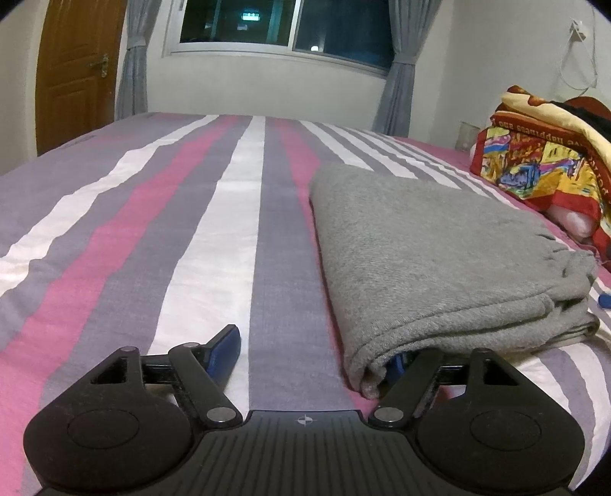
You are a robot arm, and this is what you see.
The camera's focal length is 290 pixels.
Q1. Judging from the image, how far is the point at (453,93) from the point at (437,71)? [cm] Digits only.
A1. 25.2

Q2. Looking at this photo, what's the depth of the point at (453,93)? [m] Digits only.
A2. 1.669

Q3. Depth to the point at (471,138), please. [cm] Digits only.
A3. 148.1

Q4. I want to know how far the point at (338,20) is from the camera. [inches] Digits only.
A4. 58.2

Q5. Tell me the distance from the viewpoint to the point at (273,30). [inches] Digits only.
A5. 57.6

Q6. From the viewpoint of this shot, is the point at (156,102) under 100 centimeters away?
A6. nope

